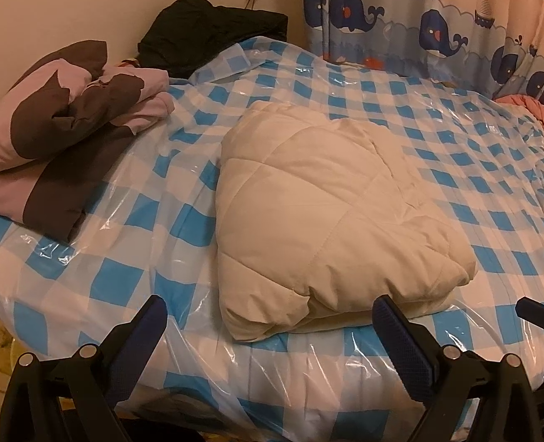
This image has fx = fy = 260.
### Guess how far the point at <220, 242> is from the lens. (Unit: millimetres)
approximately 216 mm

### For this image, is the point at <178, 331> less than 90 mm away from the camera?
no

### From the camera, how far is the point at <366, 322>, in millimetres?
approximately 228 mm

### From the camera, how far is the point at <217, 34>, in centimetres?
approximately 65.3 cm

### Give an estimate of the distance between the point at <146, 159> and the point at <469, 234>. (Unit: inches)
approximately 20.8 in

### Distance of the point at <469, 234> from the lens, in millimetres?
approximately 331 mm

